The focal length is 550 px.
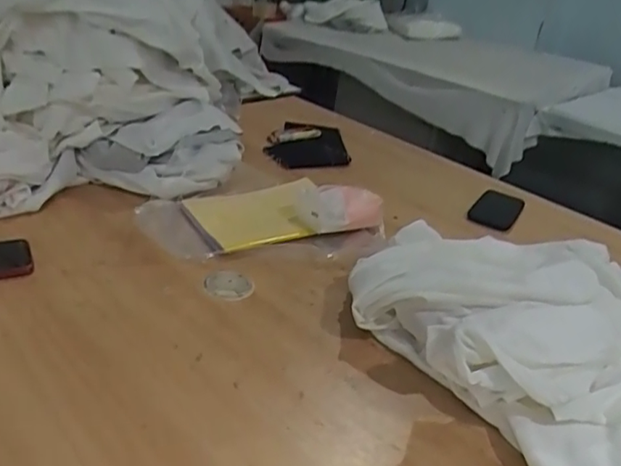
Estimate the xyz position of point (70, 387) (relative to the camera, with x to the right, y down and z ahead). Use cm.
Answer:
(-23.7, 15.3, 54.5)

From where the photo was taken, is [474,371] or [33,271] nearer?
[474,371]

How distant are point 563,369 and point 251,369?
319mm

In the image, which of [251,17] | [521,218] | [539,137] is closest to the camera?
[521,218]

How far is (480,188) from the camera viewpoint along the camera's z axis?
1102mm

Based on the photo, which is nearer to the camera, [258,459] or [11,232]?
[258,459]

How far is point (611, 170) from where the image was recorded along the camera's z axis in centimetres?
175.4

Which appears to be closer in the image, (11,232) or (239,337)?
(239,337)

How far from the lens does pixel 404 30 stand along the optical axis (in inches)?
85.03

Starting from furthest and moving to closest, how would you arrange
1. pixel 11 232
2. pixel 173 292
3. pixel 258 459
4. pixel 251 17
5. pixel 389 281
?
pixel 251 17, pixel 11 232, pixel 173 292, pixel 389 281, pixel 258 459

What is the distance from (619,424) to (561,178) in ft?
4.688

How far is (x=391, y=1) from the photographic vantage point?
2.470 m

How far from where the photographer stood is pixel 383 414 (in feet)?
1.848

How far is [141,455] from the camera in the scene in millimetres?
492

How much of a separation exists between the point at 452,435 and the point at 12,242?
0.609 metres

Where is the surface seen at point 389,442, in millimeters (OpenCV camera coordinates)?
(77, 203, 535)

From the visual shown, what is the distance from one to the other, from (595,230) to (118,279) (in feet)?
2.749

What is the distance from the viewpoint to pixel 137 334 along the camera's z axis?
62.2cm

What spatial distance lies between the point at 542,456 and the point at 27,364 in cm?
51.3

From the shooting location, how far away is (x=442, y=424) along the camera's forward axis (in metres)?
0.561

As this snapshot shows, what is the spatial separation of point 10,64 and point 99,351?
1.845 feet

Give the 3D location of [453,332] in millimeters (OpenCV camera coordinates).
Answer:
(131, 91, 506)

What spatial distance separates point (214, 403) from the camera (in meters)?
0.552
